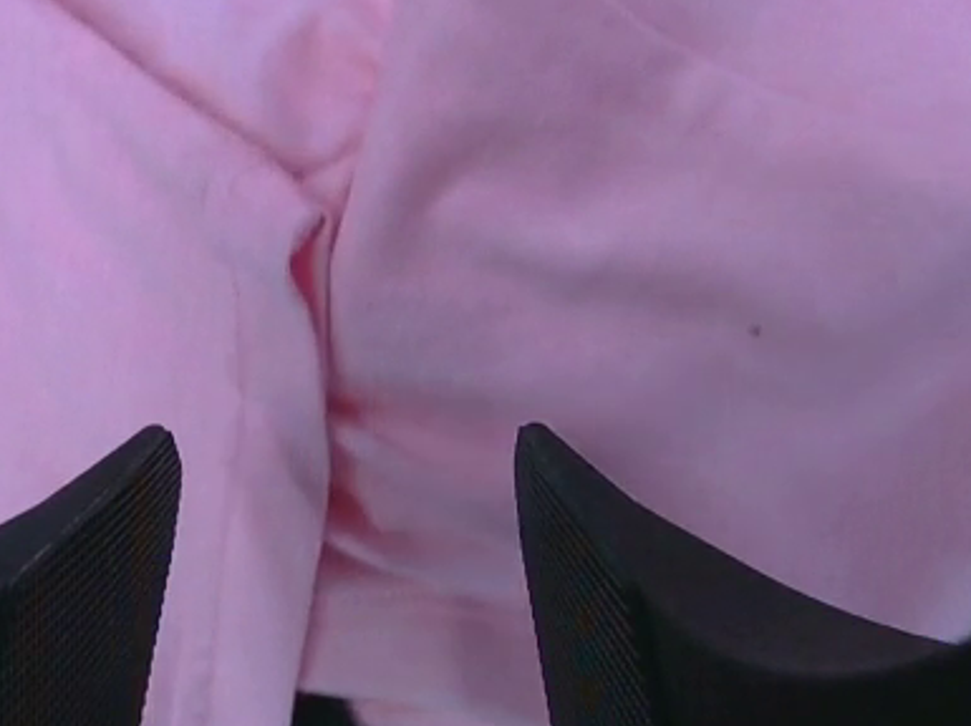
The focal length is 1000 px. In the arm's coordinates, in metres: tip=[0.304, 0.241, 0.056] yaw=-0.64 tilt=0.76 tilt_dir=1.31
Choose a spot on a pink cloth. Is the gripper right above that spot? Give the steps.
Pink cloth: at (331, 92)
Where the gripper would land: (390, 411)
Gap right in the image: about -0.010 m
Gap up in the image: about 0.054 m
Image right, in the arm's axes = (cos(yaw), sin(yaw)) = (cos(-0.64), sin(-0.64)) = (0.802, -0.597)
Image up, in the arm's axes = (-sin(yaw), cos(yaw)) = (0.597, 0.802)
Move = gap right * image right + gap up * image up = -0.010 * (0.802, -0.597) + 0.054 * (0.597, 0.802) = (0.024, 0.049) m
New position = tip + move = (0.304, 0.241) + (0.024, 0.049) = (0.328, 0.290) m
Length of the move = sqrt(0.024^2 + 0.049^2) = 0.055 m
Lined up (within 0.02 m)? 0.055 >= 0.02, so no
